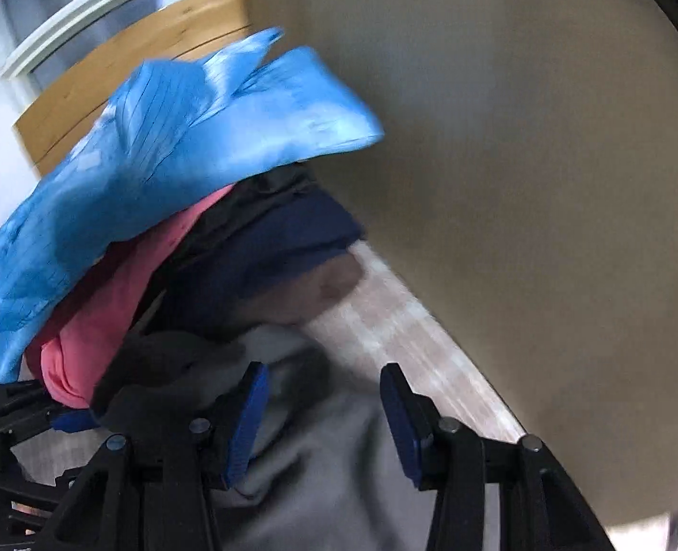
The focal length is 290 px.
**Roughly how far is the point at (346, 460) from the point at (524, 429) in the actual scene, in mm? A rough figure will do. Answer in a sentence.**
The point at (346, 460) and the point at (524, 429) are 92 mm apart.

**distance from camera to the point at (373, 527), in mm? A rough figure will do. Answer in a sentence.**
The camera sees the point at (373, 527) at a depth of 97 mm.

**Depth reading at the point at (190, 439), in mm? A rough figure will do. Answer in a sentence.**
Relative to the camera, the point at (190, 439) sits at a depth of 62 mm.

